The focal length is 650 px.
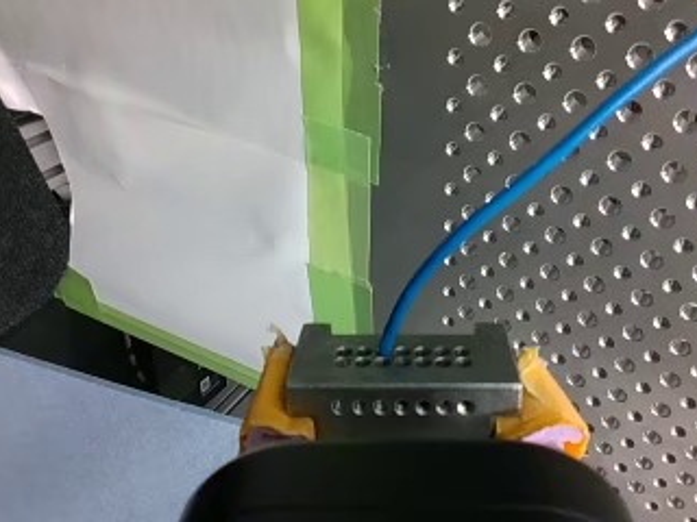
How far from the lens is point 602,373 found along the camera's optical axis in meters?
0.309

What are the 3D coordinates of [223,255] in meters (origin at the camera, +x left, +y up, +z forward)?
(0.081, 0.003, 0.432)

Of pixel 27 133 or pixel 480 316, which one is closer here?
pixel 480 316

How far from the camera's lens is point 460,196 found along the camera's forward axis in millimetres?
298

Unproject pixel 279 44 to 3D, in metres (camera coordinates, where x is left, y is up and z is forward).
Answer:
(0.032, 0.101, 0.314)

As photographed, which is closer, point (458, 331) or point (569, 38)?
point (569, 38)

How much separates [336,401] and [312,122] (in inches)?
9.05

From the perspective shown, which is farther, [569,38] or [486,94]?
[486,94]

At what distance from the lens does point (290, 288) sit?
406 millimetres

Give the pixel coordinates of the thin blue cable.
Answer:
[534, 172]

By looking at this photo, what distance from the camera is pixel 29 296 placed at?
0.550 meters

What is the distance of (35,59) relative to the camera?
0.469 m

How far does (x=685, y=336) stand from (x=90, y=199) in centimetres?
42.7

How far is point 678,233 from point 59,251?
0.481 m

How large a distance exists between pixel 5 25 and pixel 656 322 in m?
0.449

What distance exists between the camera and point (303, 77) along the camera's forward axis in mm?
313

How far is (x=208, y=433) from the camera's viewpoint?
496 millimetres

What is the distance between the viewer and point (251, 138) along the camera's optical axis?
36.0 centimetres
